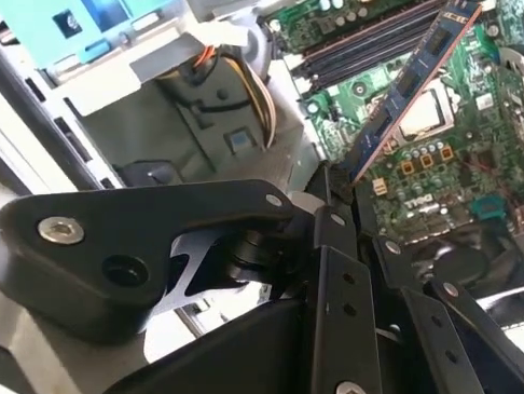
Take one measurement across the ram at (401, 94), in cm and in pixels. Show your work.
Actual size: about 7.1 cm
Opposite edges: (348, 171), (467, 1)
Apparent size = sqrt((467 - 348)^2 + (171 - 1)^2) = 208 px
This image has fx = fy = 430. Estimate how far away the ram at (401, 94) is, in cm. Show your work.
Depth = focal length * actual size / apparent size = 430 * 7.1 / 208 = 14.7 cm
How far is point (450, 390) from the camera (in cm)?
7.1
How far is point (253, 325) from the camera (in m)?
0.077
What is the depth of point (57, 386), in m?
0.062
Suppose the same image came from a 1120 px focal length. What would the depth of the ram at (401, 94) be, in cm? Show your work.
Depth = focal length * actual size / apparent size = 1120 * 7.1 / 208 = 38.2 cm
